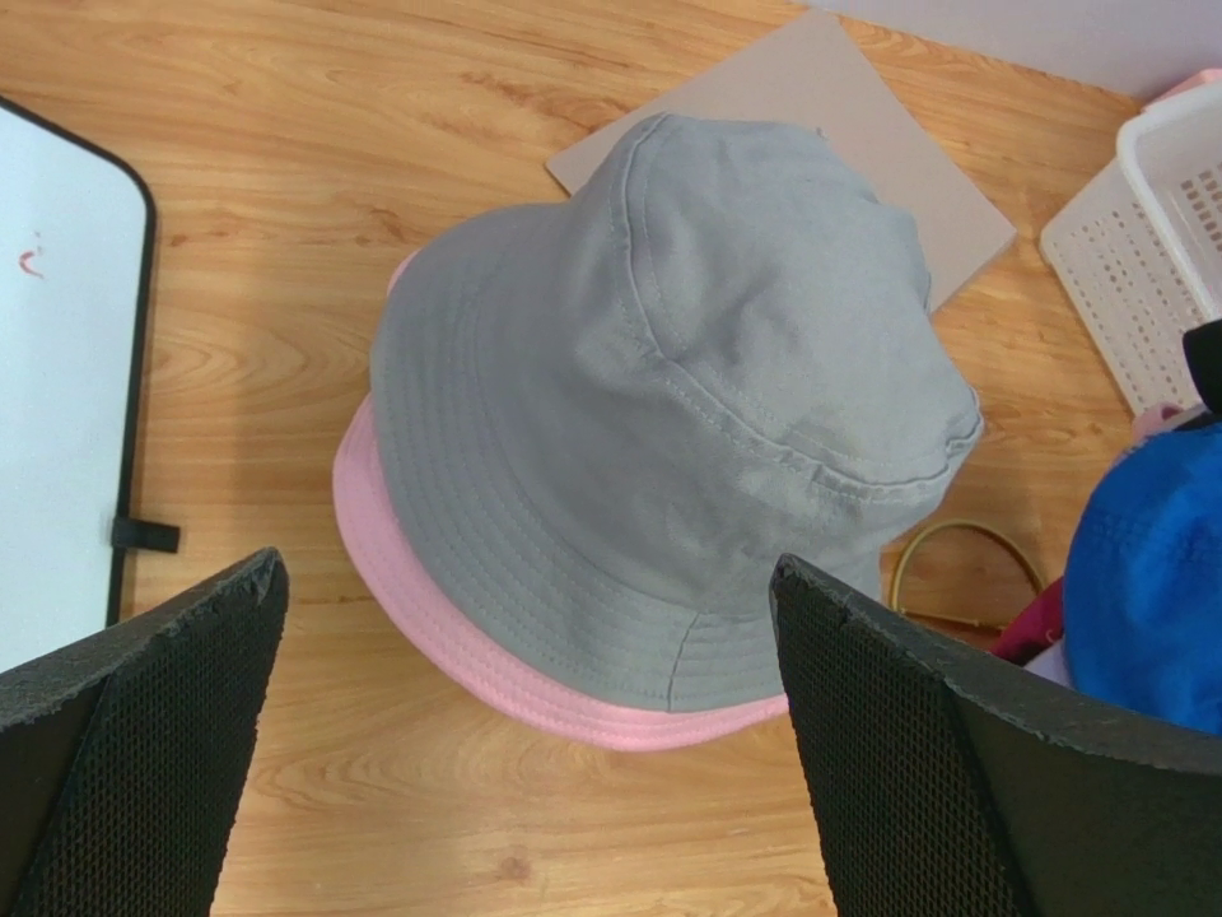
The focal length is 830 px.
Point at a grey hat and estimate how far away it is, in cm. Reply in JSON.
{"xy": [675, 403], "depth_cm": 23.2}
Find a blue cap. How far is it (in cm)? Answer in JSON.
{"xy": [1200, 558], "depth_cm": 33.9}
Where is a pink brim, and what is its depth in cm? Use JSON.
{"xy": [499, 679], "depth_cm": 30.6}
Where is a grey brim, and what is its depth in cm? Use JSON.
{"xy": [652, 653], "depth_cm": 29.1}
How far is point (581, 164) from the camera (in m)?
0.525
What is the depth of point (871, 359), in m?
0.240
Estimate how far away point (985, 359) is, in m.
0.614
